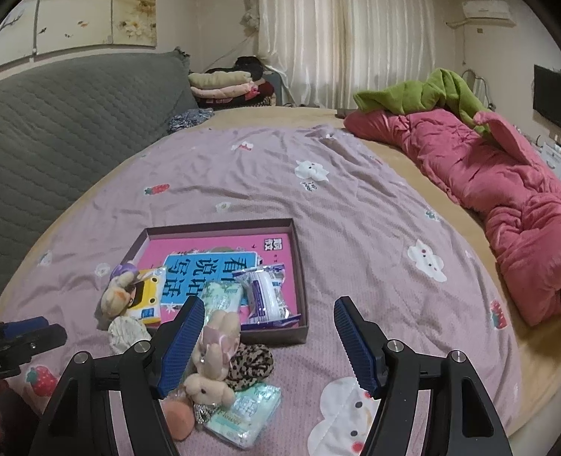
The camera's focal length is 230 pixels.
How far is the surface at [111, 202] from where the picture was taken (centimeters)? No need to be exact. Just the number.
53
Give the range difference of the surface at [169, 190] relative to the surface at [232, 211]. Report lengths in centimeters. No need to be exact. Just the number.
8
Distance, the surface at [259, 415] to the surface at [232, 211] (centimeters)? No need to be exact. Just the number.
39
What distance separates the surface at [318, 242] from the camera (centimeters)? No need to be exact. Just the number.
40
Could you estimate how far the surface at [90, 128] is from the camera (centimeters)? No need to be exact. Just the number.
62
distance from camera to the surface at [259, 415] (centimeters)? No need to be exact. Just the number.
17
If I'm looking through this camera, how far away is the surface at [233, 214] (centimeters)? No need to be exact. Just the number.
47
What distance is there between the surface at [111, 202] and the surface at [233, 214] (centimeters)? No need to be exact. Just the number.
39
